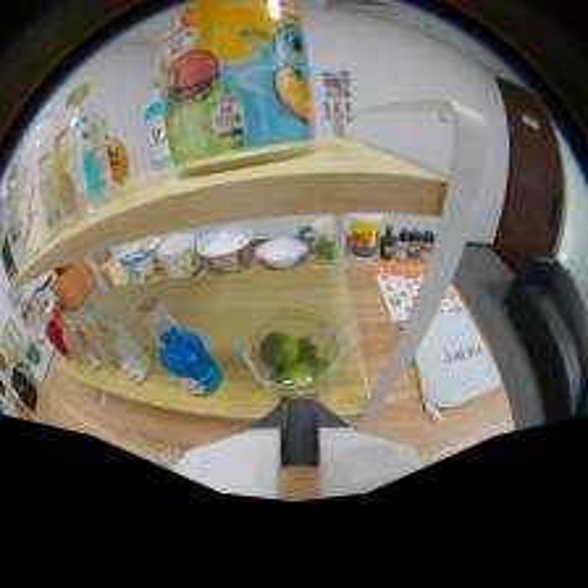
Query: Is the blue-liquid bottle at pixel 187,355 out past 8 centimetres from the camera? Answer yes or no.
Result: Yes
Query: I need to know: is the tabletop at pixel 381,345 over 30 centimetres from the camera? Answer yes or no.
Result: Yes
Query: How far away from the viewer does the spot at pixel 245,195 sit, in cm?
Result: Depth: 5.1 centimetres.
Query: The spot at pixel 122,423 is how far from the camera, in cm?
Result: Maybe 28.0 centimetres.
Query: So how far away from us is the spot at pixel 171,452 in this picture, in cm?
Result: Looks like 20.7 centimetres.
Query: Please tell me the depth of the spot at pixel 410,150 as seen from the camera. Report lengths in cm.
Result: Depth: 145.4 centimetres.
Query: Is it the spot at pixel 153,137 or the spot at pixel 460,305 that's closer to the camera?
Result: That would be the spot at pixel 153,137.
